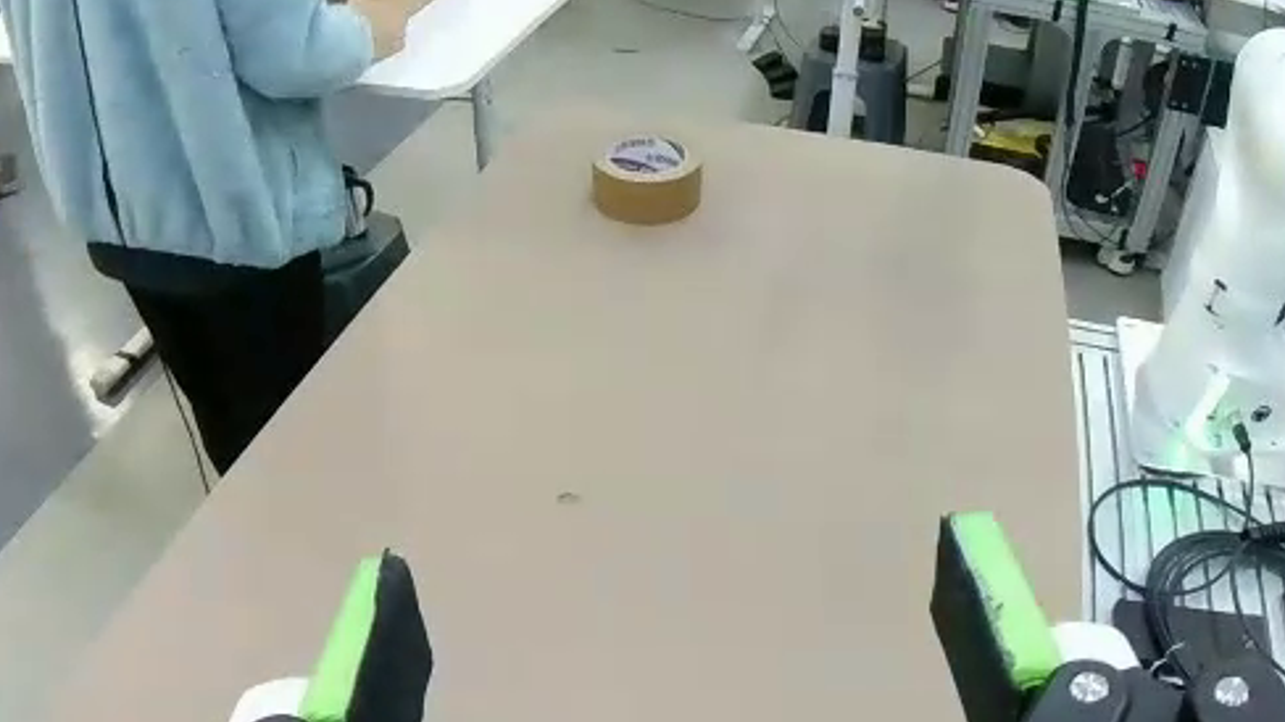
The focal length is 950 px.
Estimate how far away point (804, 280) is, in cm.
84.2
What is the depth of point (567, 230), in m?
0.915
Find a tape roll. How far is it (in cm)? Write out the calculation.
Position in the image: (646, 177)
Edges: (593, 181), (701, 181)
Size in pixels = 701 − 593 = 108 px
Real size ≈ 10.6 cm
Distance from the camera = focal length × real size ÷ size in pixels = 950 × 10.6 ÷ 108 = 93.2 cm
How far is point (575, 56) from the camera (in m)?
3.499
